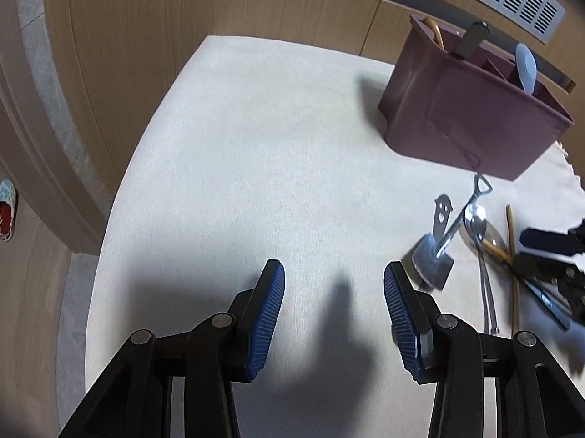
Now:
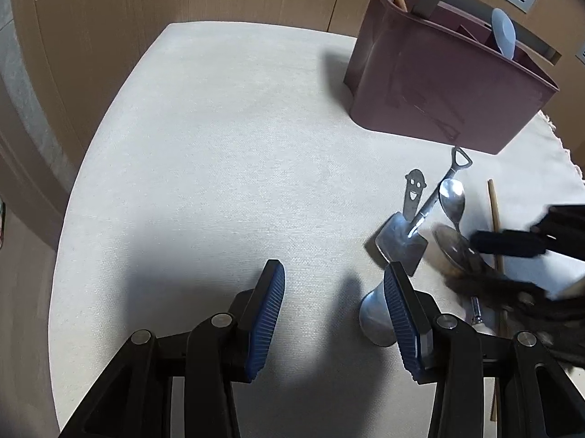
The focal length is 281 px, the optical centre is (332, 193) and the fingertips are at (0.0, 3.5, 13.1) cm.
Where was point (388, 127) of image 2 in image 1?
[419, 153]
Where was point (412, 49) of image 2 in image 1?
[446, 83]
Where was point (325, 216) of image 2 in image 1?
[366, 234]
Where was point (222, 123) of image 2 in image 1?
[268, 142]
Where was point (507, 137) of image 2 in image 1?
[524, 166]
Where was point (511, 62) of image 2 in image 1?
[532, 100]
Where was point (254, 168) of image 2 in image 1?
[301, 187]
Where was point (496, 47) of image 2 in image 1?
[519, 83]
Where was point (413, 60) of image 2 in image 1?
[445, 93]
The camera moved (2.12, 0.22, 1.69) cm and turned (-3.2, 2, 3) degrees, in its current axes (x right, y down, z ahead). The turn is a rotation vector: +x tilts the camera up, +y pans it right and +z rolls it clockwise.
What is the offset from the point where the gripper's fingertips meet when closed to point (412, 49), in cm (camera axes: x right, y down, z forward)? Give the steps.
Match in image 1: (446, 83)
Lens distortion: too large to triangulate
Depth ≈ 16.2 cm
Right of the camera ≈ 5.3 cm
Down from the camera ≈ -9.5 cm
From the fingertips = (right, down, depth) - fingertips = (5.3, -9.5, 16.2) - (0.0, 3.5, 13.1) = (5.3, -13.0, 3.1) cm
Would closing now pinch that exact spot? no
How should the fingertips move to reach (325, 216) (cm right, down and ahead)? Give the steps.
Match in image 1: (366, 234)
Lens distortion: small
With the camera's turn undone = (366, 234) rotated by (3.2, -2, -3) degrees = (358, 216)
Disparity in x = 358 - 325 = 33 px
Pixels from centre = 358 - 332 = 26 px
Depth = (focal length × move right - pixels from centre × move ahead) / disparity = (281 × 2.12 - 26 × 1.69) / 33 = (595.72 - 43.94) / 33 = 551.78 / 33 = 16.7 cm
Right of the camera = (x - centre x) × depth / focal length = (325 - 332) × 16.7 / 281 = -0.4 cm
Down from the camera = (y - centre y) × depth / focal length = (216 - 193) × 16.7 / 281 = 1.4 cm
From the fingertips = (right, down, depth) - fingertips = (-0.4, 1.4, 16.7) - (0.0, 3.5, 13.1) = (-0.4, -2.1, 3.6) cm
Would closing now pinch that exact spot? no
